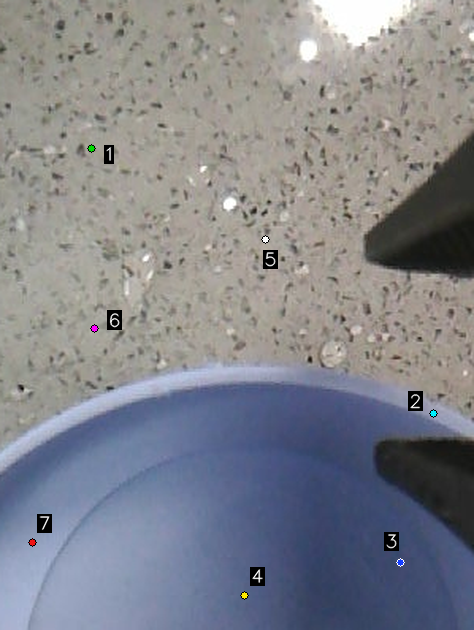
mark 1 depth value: 21 cm
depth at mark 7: 18 cm
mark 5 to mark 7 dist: 10 cm
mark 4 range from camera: 20 cm
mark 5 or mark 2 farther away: mark 5
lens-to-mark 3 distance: 20 cm
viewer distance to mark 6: 21 cm
